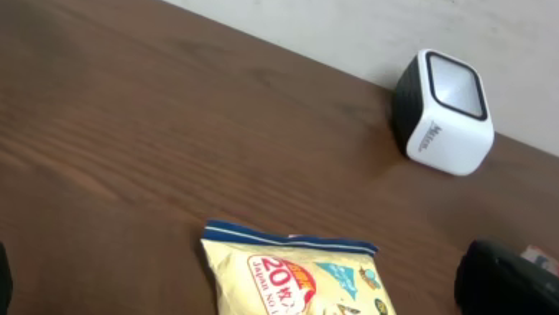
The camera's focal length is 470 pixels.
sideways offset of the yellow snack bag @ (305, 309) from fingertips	Right: 4cm
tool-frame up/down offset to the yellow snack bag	Down: 14cm
